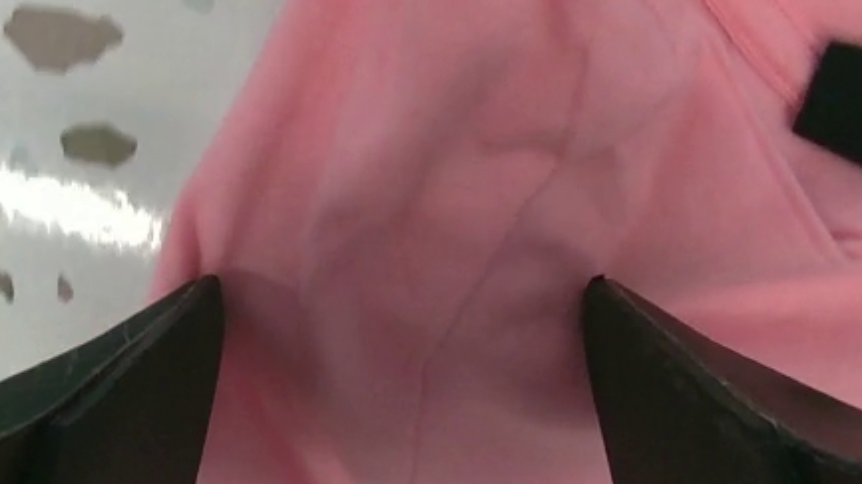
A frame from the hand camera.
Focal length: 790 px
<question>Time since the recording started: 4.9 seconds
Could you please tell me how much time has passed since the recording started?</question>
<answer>4.9 seconds have passed since the recording started.</answer>
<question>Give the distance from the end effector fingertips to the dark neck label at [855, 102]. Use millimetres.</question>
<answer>89</answer>
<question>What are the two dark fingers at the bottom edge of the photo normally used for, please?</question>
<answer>Gripping and holding objects</answer>
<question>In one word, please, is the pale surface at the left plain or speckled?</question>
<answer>Speckled</answer>
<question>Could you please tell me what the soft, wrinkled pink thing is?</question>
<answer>It is a piece of pink fabric with seams, which looks like a garment.</answer>
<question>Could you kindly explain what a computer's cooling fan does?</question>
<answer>A cooling fan moves air through the computer to keep its parts from overheating.</answer>
